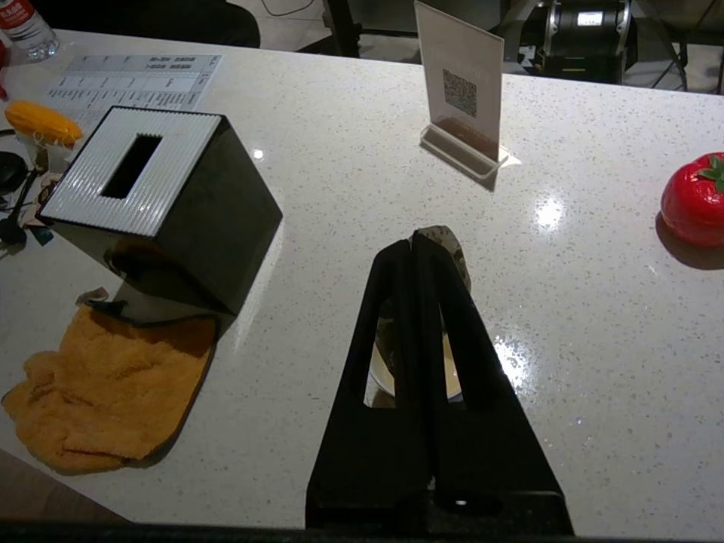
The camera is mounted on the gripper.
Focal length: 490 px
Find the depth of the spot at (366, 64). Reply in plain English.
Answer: The spot at (366, 64) appears at a camera distance of 0.655 m.
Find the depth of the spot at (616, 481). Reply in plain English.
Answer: The spot at (616, 481) appears at a camera distance of 0.362 m.
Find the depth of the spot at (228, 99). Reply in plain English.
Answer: The spot at (228, 99) appears at a camera distance of 0.689 m.
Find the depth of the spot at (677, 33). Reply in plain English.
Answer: The spot at (677, 33) appears at a camera distance of 1.506 m.
